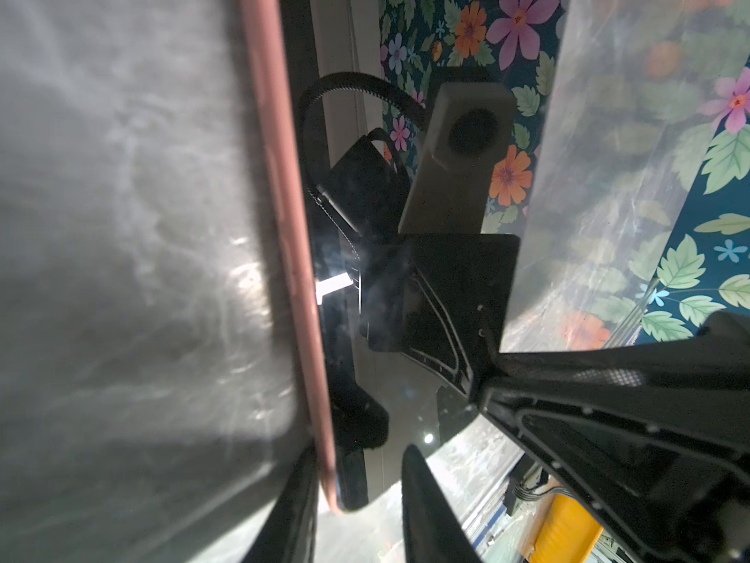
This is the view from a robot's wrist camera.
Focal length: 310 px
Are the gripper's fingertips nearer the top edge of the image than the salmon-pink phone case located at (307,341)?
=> no
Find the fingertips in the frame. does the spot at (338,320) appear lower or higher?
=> higher
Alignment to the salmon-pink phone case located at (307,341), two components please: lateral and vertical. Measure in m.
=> left by 0.012, up by 0.044
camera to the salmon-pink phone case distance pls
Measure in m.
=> 0.074
